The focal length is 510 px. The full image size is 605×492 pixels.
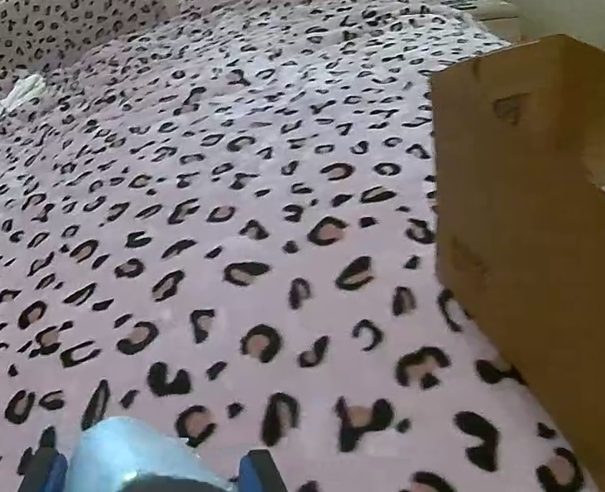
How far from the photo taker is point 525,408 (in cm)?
29.9

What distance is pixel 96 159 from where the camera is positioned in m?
0.72

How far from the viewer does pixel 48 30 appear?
5.027 ft

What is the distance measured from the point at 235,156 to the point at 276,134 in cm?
7.0

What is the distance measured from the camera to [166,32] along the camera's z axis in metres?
1.40

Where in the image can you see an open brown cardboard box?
[598, 284]

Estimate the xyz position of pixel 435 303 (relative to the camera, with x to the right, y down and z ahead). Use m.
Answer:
(0.102, 0.039, 0.373)

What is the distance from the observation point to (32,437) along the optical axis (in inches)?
13.00

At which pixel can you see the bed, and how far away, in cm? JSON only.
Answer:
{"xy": [202, 217], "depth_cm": 52.4}

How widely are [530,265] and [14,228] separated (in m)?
0.63

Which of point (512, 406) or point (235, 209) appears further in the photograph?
point (235, 209)

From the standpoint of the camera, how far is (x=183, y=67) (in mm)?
1066

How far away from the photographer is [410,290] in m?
0.39

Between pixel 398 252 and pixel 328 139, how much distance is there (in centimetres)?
24.3

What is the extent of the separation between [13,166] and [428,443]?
88.1 cm

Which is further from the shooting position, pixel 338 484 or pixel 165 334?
pixel 165 334

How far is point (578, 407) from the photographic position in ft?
0.85

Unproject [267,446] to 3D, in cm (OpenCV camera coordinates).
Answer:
(-1.8, 12.6, 30.6)
